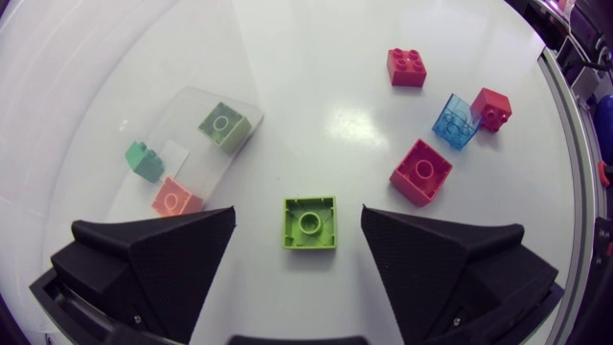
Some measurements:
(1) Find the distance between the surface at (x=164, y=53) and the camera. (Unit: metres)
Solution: 0.077 m.
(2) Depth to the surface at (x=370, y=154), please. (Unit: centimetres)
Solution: 15.7 cm.
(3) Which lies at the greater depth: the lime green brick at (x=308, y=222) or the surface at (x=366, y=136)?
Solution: The surface at (x=366, y=136).
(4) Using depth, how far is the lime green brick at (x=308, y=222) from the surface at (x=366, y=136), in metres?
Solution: 0.081 m.
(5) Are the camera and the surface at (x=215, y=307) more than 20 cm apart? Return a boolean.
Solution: False
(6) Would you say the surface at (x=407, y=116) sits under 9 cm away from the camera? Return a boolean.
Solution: False
